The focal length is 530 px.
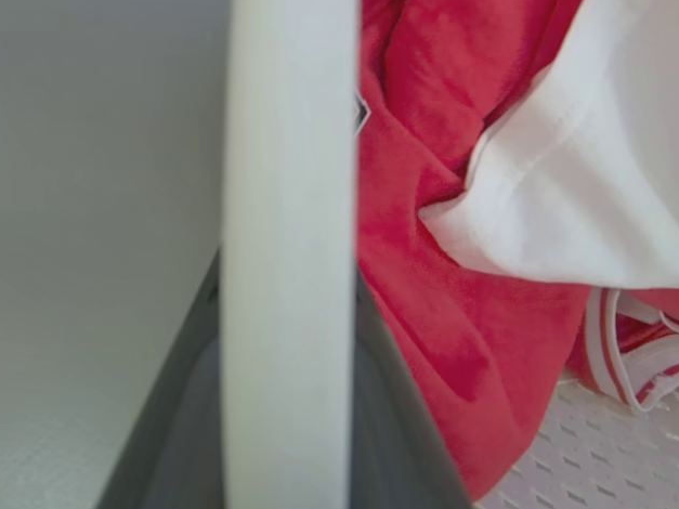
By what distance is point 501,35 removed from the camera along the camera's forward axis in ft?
0.426

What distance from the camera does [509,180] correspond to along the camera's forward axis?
126 millimetres

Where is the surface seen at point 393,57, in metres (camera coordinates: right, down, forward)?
(0.014, -0.050, 0.133)

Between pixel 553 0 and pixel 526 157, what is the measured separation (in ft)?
0.150

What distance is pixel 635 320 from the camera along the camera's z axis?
192mm

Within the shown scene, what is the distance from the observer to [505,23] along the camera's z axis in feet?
0.425

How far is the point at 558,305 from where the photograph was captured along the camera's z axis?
0.495ft

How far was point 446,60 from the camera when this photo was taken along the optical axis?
130mm

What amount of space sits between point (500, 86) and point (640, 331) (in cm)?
10.9

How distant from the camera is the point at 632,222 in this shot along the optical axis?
132 millimetres

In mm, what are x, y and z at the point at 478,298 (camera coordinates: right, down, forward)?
(34, 11, 142)

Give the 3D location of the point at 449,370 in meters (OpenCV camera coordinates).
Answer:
(0.025, 0.026, 0.130)

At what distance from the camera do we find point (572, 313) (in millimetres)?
153

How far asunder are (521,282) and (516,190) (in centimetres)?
3.0

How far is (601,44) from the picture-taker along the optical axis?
12.4 cm

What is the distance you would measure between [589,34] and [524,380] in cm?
8.5

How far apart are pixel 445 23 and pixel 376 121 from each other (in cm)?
3.0

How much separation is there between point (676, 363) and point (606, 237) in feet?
0.284
